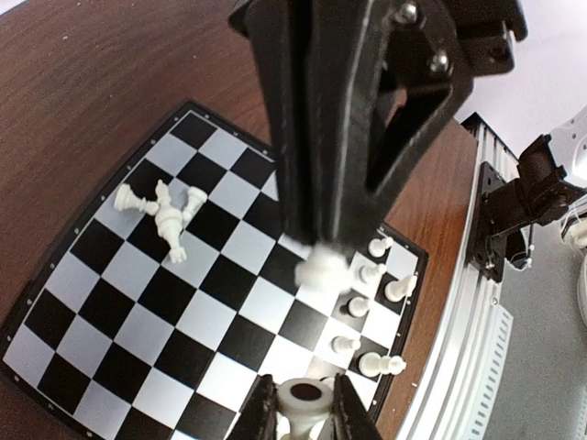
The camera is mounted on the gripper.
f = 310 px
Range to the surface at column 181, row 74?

Maybe 28.4 cm.

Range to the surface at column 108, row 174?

Maybe 22.1 cm.

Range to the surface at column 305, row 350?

Maybe 21.6 cm.

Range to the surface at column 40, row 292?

Maybe 15.8 cm.

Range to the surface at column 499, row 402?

Maybe 28.1 cm.

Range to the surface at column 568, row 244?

Maybe 49.8 cm.

